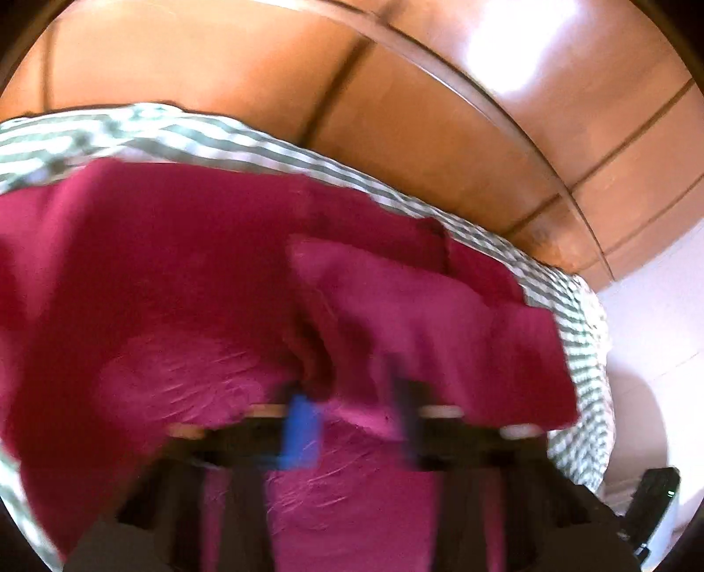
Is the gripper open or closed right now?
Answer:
The gripper looks open, with a gap between its dark fingers.
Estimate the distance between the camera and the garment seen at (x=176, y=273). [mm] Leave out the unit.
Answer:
101
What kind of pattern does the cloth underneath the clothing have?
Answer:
It has a green-and-white checked pattern.
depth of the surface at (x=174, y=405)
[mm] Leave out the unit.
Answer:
81
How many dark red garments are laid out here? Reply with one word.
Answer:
One
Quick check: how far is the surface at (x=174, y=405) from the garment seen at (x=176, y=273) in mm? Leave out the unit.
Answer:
57
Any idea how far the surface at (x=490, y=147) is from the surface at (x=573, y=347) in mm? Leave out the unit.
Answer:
374
